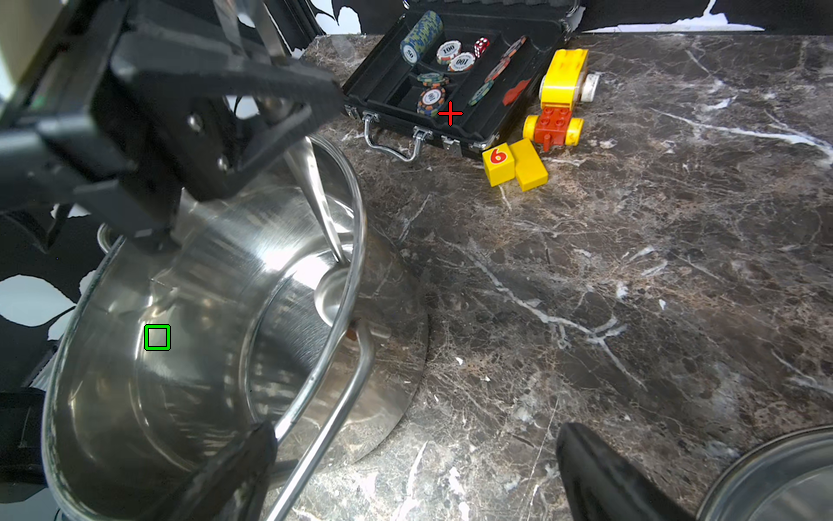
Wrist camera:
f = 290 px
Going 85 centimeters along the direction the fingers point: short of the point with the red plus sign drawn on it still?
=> No
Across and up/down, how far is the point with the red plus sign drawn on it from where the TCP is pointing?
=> The gripper is lined up with the point with the red plus sign drawn on it once it moves 4.8 centimeters to the right and 8.6 centimeters up.
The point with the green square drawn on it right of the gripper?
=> No
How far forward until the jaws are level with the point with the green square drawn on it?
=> The remaining forward travel before the fingers are even with the point with the green square drawn on it is 15.6 centimeters.
